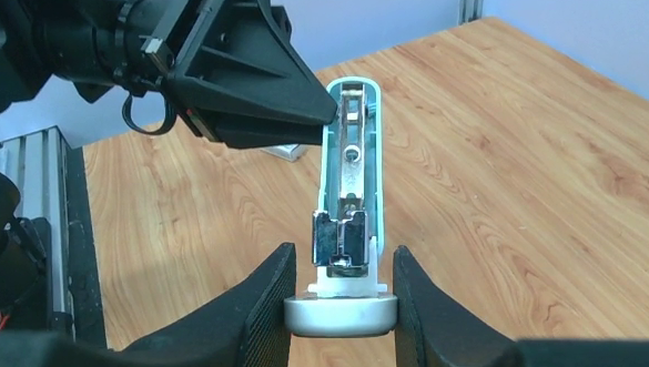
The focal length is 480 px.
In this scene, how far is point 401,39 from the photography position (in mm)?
861

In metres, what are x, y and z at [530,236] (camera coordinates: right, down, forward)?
(0.211, 0.054, 0.469)

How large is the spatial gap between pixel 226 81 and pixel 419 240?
29.5 cm

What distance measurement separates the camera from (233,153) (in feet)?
2.085

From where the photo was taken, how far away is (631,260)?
0.431 metres

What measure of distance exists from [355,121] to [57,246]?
45.3 centimetres

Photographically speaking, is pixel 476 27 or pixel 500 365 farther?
pixel 476 27

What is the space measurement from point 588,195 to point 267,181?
367mm

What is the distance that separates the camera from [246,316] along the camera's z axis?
0.294 feet

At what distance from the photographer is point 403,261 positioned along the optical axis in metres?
0.128

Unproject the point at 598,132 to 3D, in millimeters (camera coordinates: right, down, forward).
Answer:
(345, -65, 572)

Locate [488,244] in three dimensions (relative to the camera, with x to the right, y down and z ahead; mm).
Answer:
(167, 62, 470)

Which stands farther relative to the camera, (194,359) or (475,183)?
(475,183)

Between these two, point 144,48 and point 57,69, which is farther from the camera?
point 57,69

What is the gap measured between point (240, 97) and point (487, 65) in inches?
22.62

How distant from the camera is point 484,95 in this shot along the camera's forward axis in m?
0.664

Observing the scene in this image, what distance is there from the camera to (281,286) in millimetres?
117

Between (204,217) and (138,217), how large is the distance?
3.16 inches

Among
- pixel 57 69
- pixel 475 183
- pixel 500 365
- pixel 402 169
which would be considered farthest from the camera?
pixel 402 169

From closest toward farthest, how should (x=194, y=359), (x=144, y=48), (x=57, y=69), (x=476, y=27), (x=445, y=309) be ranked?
(x=194, y=359), (x=445, y=309), (x=144, y=48), (x=57, y=69), (x=476, y=27)

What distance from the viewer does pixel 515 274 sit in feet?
1.440

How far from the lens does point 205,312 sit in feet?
0.306

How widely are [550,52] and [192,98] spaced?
65.5 centimetres
